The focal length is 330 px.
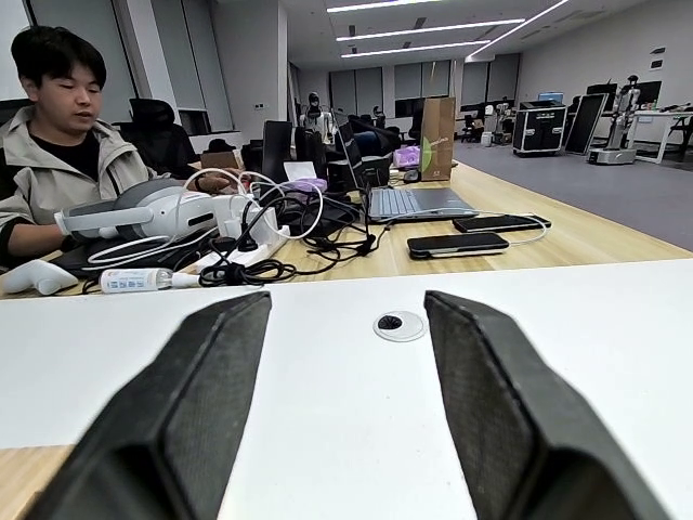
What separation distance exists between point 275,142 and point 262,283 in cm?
64.8

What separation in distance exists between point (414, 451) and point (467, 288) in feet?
0.829

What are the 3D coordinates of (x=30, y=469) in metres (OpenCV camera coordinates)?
(-0.200, 0.120, 0.204)

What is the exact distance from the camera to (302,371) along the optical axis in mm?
307

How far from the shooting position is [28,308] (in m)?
0.473

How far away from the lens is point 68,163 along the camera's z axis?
0.880 meters

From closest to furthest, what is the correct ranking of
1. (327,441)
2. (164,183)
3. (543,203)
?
(327,441), (164,183), (543,203)

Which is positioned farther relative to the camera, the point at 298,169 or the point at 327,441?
the point at 298,169

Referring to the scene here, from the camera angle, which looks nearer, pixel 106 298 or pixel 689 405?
pixel 689 405

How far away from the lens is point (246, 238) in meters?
0.572

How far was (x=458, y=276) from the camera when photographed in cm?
46.2

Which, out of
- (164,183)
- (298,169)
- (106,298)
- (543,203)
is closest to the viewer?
(106,298)

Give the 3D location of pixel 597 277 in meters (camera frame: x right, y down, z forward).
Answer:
(0.324, -0.003, 0.425)

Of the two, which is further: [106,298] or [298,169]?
[298,169]

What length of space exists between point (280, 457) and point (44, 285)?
1.750 feet

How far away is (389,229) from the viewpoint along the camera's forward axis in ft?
2.347

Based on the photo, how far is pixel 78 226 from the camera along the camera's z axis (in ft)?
2.017

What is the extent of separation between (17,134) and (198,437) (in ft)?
3.870

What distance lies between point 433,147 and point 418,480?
3.989ft

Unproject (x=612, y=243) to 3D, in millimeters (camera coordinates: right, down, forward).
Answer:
(441, -61, 544)

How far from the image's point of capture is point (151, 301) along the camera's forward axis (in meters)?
0.461

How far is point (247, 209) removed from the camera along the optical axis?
1.885 feet

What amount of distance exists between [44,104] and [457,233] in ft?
3.391
